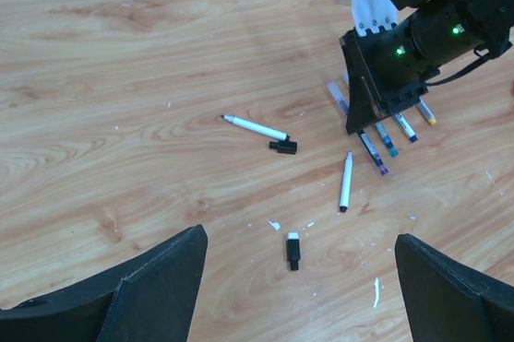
To move the view from the white-barrelled pen @ column 345, row 193 over to the white pen @ column 249, row 124, should the camera pan left or right?
left
After trading the spots of the white pen @ column 249, row 124 and the white-barrelled pen @ column 345, row 193, which way would the white pen @ column 249, row 124 have moved in the picture, left or right?
right
In a coordinate system for this image where y increases upward, would the white-barrelled pen @ column 345, row 193 get a higher y value than the white pen @ column 249, row 124?
no
